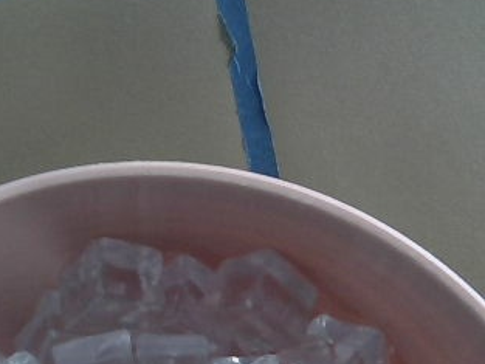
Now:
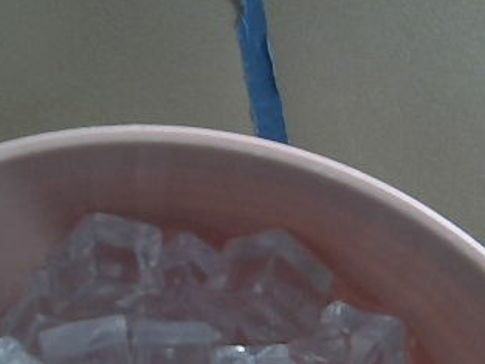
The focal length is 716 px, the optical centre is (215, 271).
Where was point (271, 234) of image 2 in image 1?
[260, 255]
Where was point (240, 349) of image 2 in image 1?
[235, 360]
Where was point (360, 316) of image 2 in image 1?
[343, 328]
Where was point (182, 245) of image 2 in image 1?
[180, 266]
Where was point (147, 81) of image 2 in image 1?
[147, 116]
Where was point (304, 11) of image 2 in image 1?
[290, 51]
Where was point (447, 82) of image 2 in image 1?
[422, 113]
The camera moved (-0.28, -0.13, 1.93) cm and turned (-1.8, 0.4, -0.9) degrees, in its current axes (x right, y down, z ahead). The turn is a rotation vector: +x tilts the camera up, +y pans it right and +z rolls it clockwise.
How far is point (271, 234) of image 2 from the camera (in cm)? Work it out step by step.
In image 1: (260, 255)
Lens distortion: small
Without the rotation = (260, 255) rotated by (1.8, -0.4, 0.9) degrees = (255, 233)
Shift in x = 255 - 271 = -16 px
Pixels from centre = 255 - 215 = 40 px
Depth = (focal length * move right - pixels from centre * move ahead) / shift = (716 * (-0.28) - 40 * 1.93) / (-16) = (-200.48 - 77.2) / (-16) = -277.68 / (-16) = 17.4 cm
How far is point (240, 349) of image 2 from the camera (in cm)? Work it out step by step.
In image 1: (235, 360)
Lens distortion: small
Without the rotation = (235, 360) rotated by (1.8, -0.4, 0.9) degrees = (229, 337)
Shift in y = 337 - 349 = -12 px
Pixels from centre = 337 - 271 = 66 px
Depth = (focal length * move down - pixels from centre * move ahead) / shift = (716 * (-0.13) - 66 * 1.93) / (-12) = (-93.08 - 127.38) / (-12) = -220.46 / (-12) = 18.4 cm
